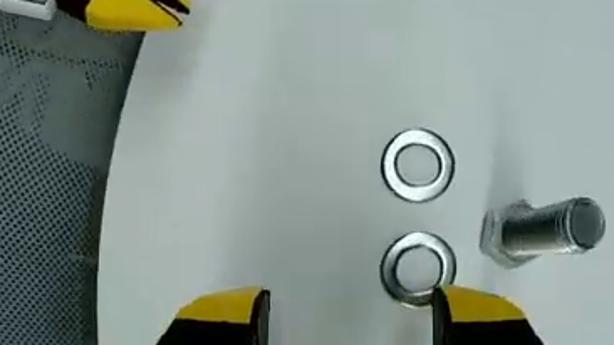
The washer near [408, 138] — how wide is it in reality?
3.7 cm
